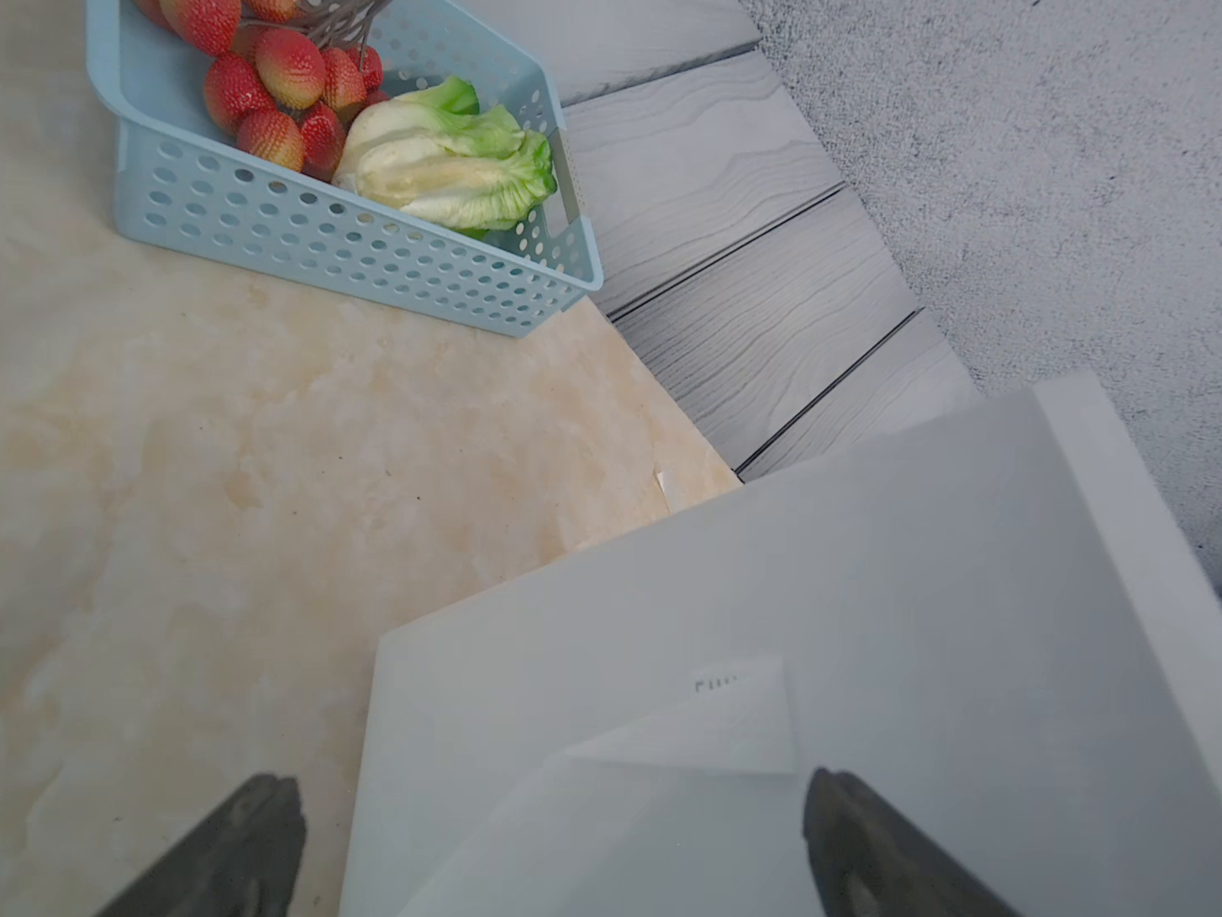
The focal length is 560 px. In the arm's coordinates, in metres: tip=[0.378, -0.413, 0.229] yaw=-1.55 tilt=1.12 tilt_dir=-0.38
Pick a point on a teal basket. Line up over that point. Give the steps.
Teal basket: pixel (210, 202)
Going straight down, the gripper lands at: (231, 792)
Offset right in the image ≈ -0.075 m
Offset up in the image ≈ 0.222 m
Image right, in the arm's axes = (cos(yaw), sin(yaw)) = (cos(-1.55), sin(-1.55)) = (0.021, -1.000)
Image up, in the arm's axes = (-sin(yaw), cos(yaw)) = (1.000, 0.021)
Move = offset right × image right + offset up × image up = -0.075 × (0.021, -1.000) + 0.222 × (1.000, 0.021) = (0.220, 0.080) m
Goal = tip + move = (0.378, -0.413) + (0.220, 0.080) = (0.598, -0.333) m
Length of the move = √(0.220² + 0.080²) = 0.234 m
Lined up before moving (within 0.02 m)? 0.234 ≥ 0.02, so no
